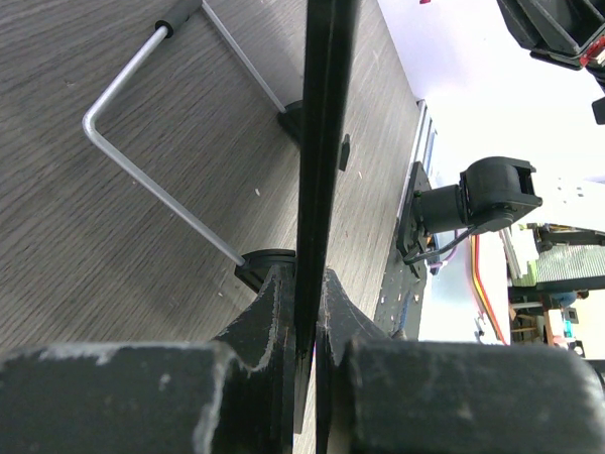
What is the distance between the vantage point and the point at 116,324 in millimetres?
175

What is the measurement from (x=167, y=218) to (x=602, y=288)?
548.8 cm

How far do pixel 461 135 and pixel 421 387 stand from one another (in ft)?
2.77

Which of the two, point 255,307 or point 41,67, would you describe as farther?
point 41,67

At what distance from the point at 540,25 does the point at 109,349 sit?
319 mm

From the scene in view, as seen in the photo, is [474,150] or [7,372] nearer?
[7,372]

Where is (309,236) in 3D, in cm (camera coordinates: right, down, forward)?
(0.1, 0.2, 7.6)

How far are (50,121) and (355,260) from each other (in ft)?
0.92

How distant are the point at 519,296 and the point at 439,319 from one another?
549.6cm

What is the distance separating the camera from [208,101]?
254 millimetres

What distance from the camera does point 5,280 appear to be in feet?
0.47

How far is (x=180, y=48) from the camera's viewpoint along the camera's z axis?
0.794ft

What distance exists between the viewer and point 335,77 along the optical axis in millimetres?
56

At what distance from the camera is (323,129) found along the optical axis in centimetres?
6.1

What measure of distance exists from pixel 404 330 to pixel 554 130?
0.55 meters

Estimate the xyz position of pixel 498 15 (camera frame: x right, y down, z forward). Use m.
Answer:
(0.319, -0.344, 0.630)

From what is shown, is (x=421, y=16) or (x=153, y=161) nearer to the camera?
(x=153, y=161)

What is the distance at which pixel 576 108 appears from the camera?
697 millimetres

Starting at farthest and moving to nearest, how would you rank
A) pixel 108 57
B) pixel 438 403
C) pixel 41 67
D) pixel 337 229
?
1. pixel 337 229
2. pixel 108 57
3. pixel 41 67
4. pixel 438 403

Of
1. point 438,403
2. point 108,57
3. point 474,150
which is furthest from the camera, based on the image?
point 474,150

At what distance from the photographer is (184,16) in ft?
0.80

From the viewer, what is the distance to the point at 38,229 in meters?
0.16

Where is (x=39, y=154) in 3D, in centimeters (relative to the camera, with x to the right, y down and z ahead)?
(-10.7, -2.9, 16.2)
